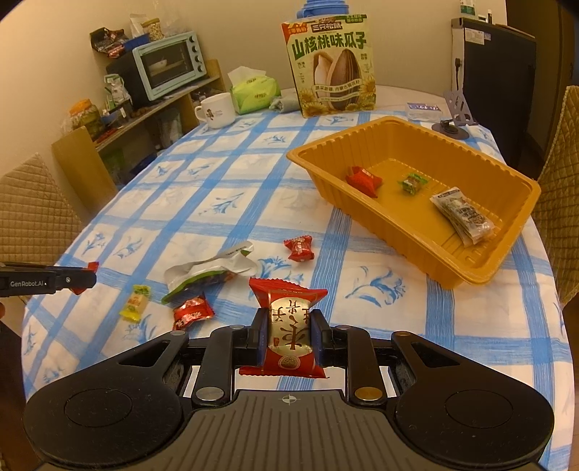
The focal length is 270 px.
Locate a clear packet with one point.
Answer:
[463, 215]

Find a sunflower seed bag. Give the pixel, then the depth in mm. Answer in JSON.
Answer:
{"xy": [331, 69], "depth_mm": 515}

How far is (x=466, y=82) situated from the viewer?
2.168 ft

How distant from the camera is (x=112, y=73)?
0.92 meters

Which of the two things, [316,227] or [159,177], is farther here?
[159,177]

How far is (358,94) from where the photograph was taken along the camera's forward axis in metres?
0.56

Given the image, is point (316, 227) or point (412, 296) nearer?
point (412, 296)

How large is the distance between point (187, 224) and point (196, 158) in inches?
9.65

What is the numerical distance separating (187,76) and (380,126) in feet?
4.20

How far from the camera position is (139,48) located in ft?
2.73

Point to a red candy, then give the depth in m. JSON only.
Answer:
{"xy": [362, 179], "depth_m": 0.333}

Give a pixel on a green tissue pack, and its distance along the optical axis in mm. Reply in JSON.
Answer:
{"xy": [253, 90], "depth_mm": 683}

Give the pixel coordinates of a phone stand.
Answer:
(452, 123)

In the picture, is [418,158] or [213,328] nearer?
[213,328]

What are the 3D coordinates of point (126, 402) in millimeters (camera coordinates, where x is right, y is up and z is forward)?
(-38, -35, 47)

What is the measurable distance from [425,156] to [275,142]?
29.8 cm

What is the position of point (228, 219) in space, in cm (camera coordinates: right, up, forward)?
(-8.5, 4.5, 37.3)

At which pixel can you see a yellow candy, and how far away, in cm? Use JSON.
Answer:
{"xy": [135, 302], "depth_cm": 27.8}

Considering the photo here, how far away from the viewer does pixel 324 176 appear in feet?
0.94

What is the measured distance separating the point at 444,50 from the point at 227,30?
3.582ft

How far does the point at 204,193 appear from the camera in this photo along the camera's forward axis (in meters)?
0.44

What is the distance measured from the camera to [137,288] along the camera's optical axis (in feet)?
0.98

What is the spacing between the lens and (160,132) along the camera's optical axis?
130.2 centimetres
